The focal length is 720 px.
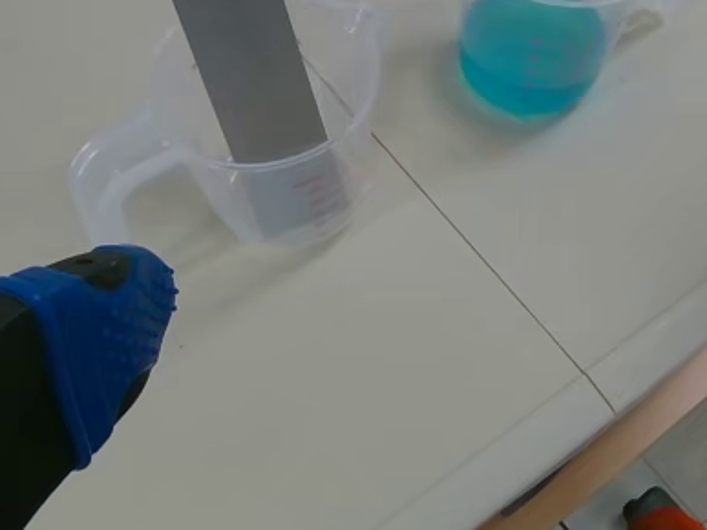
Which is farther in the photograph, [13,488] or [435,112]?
[435,112]

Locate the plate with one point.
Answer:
(232, 13)

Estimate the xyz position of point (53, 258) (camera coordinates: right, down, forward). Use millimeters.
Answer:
(-144, -3, 353)

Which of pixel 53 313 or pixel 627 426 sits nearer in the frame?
pixel 53 313

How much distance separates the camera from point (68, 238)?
1.173ft

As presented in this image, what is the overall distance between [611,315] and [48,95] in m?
0.318

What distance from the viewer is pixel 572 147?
14.60 inches

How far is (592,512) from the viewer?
3.795ft

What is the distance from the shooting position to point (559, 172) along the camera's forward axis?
364 mm

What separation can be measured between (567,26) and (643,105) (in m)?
0.090

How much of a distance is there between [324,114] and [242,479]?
18.0 centimetres

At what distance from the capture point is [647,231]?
1.133 feet

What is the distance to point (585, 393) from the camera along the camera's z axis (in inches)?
12.15

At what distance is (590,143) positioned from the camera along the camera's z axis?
1.219 feet

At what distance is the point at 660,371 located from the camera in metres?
0.311

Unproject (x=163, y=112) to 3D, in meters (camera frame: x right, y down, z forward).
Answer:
(-0.077, -0.062, 0.295)

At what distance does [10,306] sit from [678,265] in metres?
0.317

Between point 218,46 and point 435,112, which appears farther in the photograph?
point 435,112
